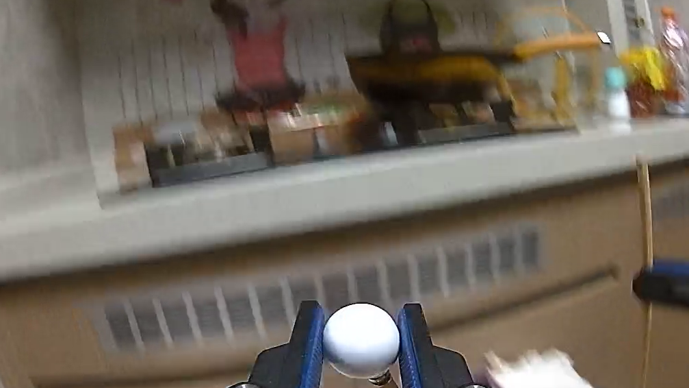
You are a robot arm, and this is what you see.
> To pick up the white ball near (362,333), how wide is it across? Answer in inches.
0.8 in
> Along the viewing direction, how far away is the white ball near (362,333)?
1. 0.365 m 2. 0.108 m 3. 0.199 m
2.
